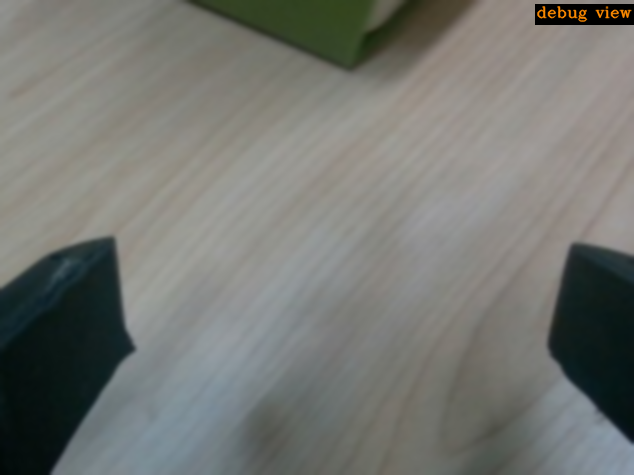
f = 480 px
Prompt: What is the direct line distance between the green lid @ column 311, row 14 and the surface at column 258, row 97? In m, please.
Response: 0.035

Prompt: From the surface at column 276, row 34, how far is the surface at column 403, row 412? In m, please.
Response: 0.150

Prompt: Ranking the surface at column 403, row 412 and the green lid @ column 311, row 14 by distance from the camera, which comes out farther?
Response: green lid @ column 311, row 14

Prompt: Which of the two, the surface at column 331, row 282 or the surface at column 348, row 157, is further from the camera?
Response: surface at column 348, row 157

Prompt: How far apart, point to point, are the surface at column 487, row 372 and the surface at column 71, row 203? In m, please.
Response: 0.148

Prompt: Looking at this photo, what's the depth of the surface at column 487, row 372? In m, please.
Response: 0.119

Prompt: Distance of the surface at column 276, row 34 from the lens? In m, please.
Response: 0.192

